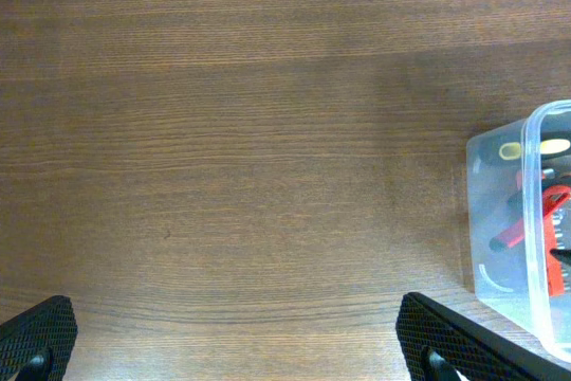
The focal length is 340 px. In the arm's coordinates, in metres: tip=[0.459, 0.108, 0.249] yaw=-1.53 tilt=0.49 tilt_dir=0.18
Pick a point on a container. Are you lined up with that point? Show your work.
Container: at (520, 160)
Going straight down, the gripper lands at: (256, 231)
Offset right in the picture: about 0.198 m
Offset up in the picture: about 0.063 m
Picture right, in the arm's axes = (cos(yaw), sin(yaw)) = (cos(-1.53), sin(-1.53)) = (0.041, -0.999)
Picture up, in the arm's axes = (-sin(yaw), cos(yaw)) = (0.999, 0.041)
Move = offset right * picture right + offset up * picture up = 0.198 * (0.041, -0.999) + 0.063 * (0.999, 0.041) = (0.071, -0.195) m
New position = tip + move = (0.459, 0.108) + (0.071, -0.195) = (0.530, -0.087) m
Distance to move = sqrt(0.071^2 + (-0.195)^2) = 0.208 m
Lined up (within 0.02 m)? 0.208 >= 0.02, so no
